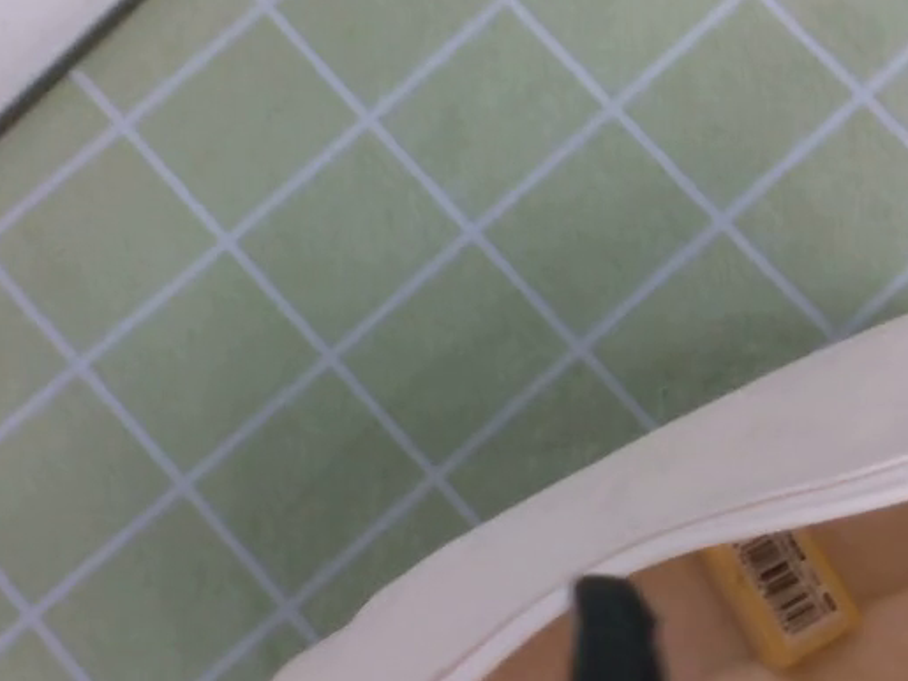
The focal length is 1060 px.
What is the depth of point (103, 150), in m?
0.302
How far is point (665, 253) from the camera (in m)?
0.295
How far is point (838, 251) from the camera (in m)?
0.294
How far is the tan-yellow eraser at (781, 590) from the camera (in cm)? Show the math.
Physical size ≈ 2.7 cm
Edges: (737, 616), (827, 564)
Size in the image = √((827 − 737)² + (616 − 564)²) = 104 px
Depth = focal length × physical size ÷ size in the image = 1060 × 2.7 ÷ 104 = 27.5 cm
